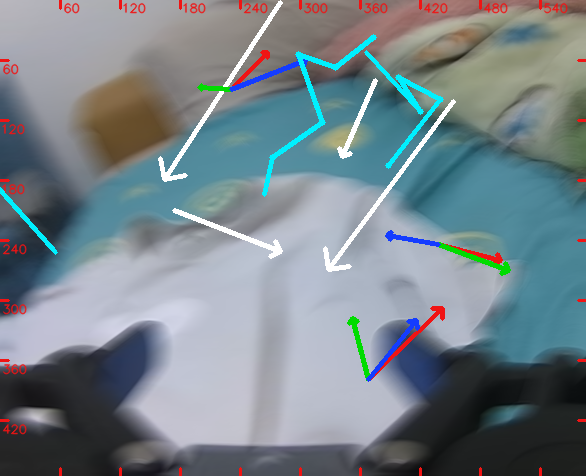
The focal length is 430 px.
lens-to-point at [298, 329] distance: 33.3 cm
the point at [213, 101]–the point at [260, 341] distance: 68.5 cm
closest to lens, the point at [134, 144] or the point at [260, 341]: The point at [260, 341]
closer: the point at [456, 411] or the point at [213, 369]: The point at [456, 411]
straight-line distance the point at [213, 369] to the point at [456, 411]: 26.5 cm
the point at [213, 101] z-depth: 88.2 cm
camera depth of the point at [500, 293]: 31.0 cm
